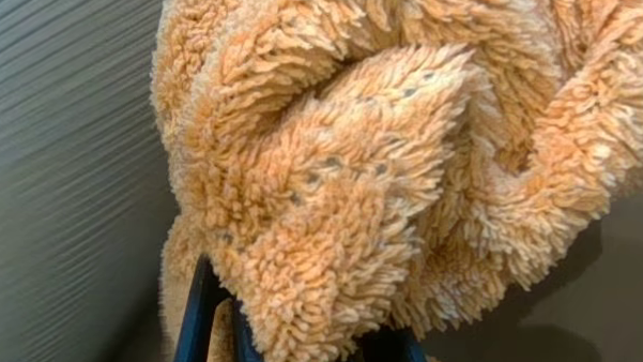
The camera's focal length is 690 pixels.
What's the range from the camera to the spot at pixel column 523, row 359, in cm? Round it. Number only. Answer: 22
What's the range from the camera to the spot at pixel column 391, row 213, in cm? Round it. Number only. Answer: 9
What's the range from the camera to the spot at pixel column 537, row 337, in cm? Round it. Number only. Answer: 22
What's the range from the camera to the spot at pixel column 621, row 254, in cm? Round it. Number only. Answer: 21
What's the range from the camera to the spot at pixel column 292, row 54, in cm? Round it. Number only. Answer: 10
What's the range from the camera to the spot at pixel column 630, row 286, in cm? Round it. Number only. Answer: 21
